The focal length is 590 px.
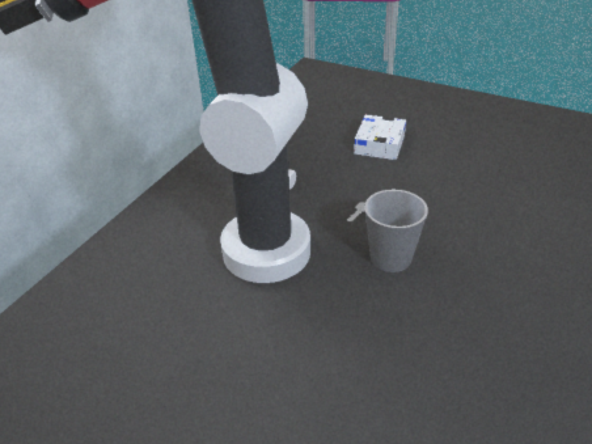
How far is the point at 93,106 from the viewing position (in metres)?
1.137

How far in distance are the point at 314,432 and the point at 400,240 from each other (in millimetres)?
243

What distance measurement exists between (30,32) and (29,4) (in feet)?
1.065

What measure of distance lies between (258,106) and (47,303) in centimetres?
35.4

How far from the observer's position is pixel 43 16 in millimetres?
671

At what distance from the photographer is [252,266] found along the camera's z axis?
0.700 m

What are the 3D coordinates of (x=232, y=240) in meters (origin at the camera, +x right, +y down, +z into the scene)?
(-0.078, 0.023, 0.731)

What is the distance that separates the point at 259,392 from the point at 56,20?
75.0cm

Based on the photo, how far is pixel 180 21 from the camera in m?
1.298

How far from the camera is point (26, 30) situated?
0.965m

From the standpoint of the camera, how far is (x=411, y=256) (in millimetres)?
721

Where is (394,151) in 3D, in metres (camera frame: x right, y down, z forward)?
(0.154, -0.109, 0.913)

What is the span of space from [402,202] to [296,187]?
0.196 metres

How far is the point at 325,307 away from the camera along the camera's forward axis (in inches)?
27.02

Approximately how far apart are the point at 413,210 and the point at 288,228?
15.5 centimetres

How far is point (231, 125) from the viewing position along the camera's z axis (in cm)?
59.6

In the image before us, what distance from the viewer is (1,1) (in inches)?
28.04

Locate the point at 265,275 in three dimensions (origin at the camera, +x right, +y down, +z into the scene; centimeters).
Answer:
(-3.6, 6.5, 70.7)
